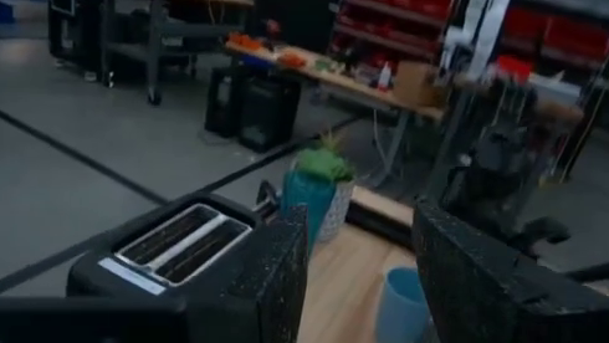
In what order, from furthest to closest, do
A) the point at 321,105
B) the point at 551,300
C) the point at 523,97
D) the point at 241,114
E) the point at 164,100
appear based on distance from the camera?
the point at 321,105 > the point at 164,100 > the point at 241,114 > the point at 523,97 > the point at 551,300

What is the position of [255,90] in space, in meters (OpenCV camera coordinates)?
(-0.382, -0.645, 3.191)

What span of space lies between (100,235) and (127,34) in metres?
2.46

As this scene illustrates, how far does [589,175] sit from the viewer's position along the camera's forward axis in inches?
179.01

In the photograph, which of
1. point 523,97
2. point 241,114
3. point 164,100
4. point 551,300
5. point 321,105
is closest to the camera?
point 551,300

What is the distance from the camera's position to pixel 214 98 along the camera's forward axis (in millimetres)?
3323

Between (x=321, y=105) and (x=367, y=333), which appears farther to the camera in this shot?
(x=321, y=105)

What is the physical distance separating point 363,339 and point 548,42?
4425 mm

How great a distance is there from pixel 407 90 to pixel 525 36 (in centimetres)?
211.5

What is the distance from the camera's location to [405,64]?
2823 mm

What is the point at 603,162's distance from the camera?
4.93m

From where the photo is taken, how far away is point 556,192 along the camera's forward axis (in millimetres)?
3838

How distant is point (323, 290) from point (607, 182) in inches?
204.36

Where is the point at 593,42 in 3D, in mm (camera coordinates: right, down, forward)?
(2935, -1305, 3818)

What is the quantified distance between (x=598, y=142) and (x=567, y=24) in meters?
2.08

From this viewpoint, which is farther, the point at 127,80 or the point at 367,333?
the point at 127,80

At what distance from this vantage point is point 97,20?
365.1 cm

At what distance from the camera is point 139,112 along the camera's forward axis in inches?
135.78

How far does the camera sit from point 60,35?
12.965 feet

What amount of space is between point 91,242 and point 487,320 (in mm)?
2132

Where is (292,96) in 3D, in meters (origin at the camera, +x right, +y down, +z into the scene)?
(-0.094, -0.633, 3.374)

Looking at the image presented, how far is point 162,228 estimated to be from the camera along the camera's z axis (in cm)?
48.7

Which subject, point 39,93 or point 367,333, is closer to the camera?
point 367,333
